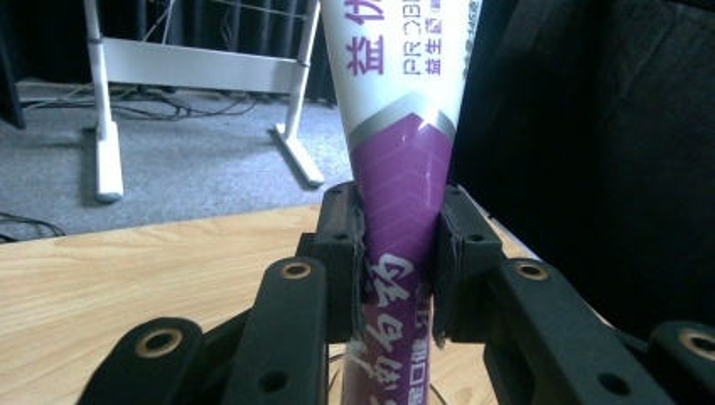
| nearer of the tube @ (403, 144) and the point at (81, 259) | tube @ (403, 144) |
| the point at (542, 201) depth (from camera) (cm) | 128.7 |
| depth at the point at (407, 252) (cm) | 8.9 |
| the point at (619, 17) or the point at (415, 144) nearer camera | point at (415, 144) |
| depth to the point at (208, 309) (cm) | 28.7 |
